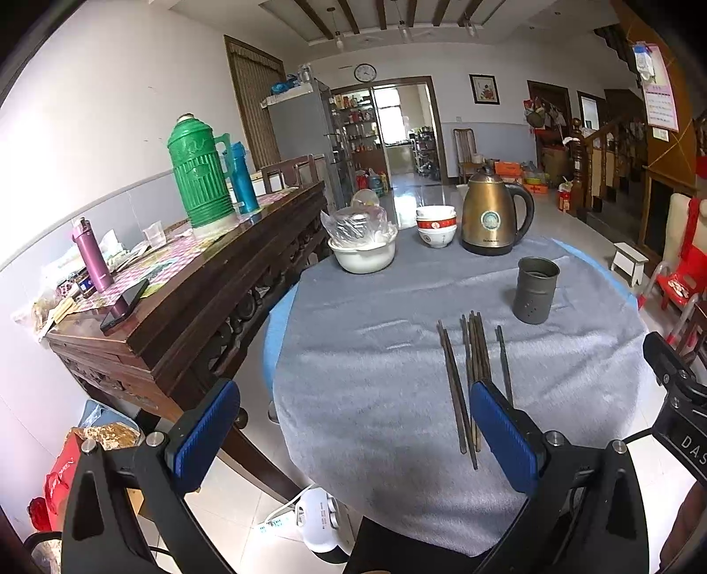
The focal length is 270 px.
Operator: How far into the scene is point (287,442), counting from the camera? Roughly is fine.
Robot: 1 ft
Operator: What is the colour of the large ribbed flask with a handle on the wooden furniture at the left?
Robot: The large ribbed flask is green.
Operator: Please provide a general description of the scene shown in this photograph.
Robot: The photograph shows a household room with a cloth-covered round table in the foreground, holding a kettle, bowls, a dark cup and several thin sticks. A carved wooden piece of furniture stands to the left with flasks and assorted items on top. A doorway at the back leads to another room, and a staircase is visible on the right.
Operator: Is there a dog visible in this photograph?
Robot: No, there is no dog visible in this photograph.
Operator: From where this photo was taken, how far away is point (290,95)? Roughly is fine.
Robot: 7 ft
